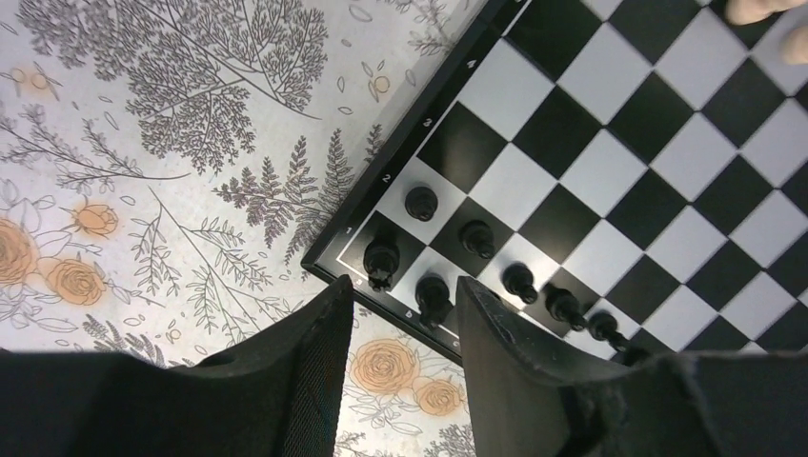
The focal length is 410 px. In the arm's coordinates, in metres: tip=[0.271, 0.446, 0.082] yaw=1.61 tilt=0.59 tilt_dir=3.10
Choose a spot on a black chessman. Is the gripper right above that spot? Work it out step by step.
Black chessman: at (430, 289)
Where the gripper would land: (400, 237)
Error right in the picture ≈ 0.014 m
Error up in the picture ≈ -0.027 m
Picture right, in the arm's axes = (cos(yaw), sin(yaw)) = (cos(1.61), sin(1.61)) = (-0.039, 0.999)
Picture up, in the arm's axes = (-sin(yaw), cos(yaw)) = (-0.999, -0.039)
Move = error right × picture right + error up × picture up = 0.014 × (-0.039, 0.999) + (-0.027) × (-0.999, -0.039) = (0.026, 0.015) m
Goal = tip + move = (0.271, 0.446) + (0.026, 0.015) = (0.297, 0.461) m
Distance to move = √(0.026² + 0.015²) = 0.030 m
Lined up (within 0.02 m)? 0.030 ≥ 0.02, so no
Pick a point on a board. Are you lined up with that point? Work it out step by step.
Board: at (604, 135)
Where the gripper would land: (400, 237)
Error right in the picture ≈ 0.096 m
Error up in the picture ≈ 0.048 m
Picture right, in the arm's axes = (cos(yaw), sin(yaw)) = (cos(1.61), sin(1.61)) = (-0.039, 0.999)
Picture up, in the arm's axes = (-sin(yaw), cos(yaw)) = (-0.999, -0.039)
Move = error right × picture right + error up × picture up = 0.096 × (-0.039, 0.999) + 0.048 × (-0.999, -0.039) = (-0.052, 0.094) m
Goal = tip + move = (0.271, 0.446) + (-0.052, 0.094) = (0.219, 0.540) m
Distance to move = √((-0.052)² + 0.094²) = 0.107 m
Lined up (within 0.02 m)? 0.107 ≥ 0.02, so no
